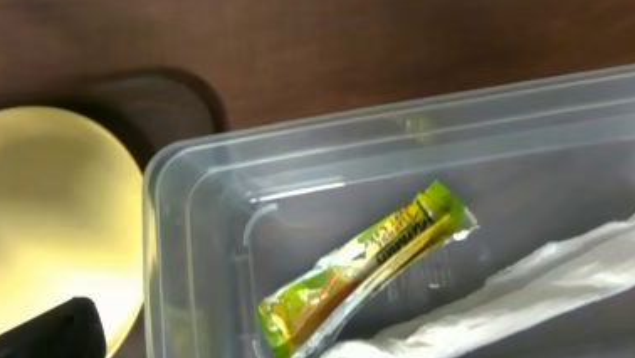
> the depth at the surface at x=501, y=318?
284 mm
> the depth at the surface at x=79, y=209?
360 mm
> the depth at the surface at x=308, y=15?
375 mm
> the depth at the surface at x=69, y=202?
363 mm
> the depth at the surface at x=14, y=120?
366 mm
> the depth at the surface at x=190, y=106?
367 mm
